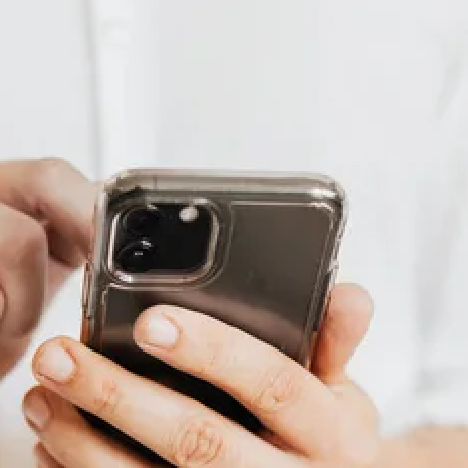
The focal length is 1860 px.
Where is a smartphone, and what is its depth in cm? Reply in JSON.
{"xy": [211, 264], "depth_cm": 60.7}
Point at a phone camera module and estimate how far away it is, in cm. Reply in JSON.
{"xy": [165, 240], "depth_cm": 59.6}
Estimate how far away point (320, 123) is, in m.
0.85
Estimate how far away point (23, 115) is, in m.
0.80
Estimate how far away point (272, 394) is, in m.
0.62
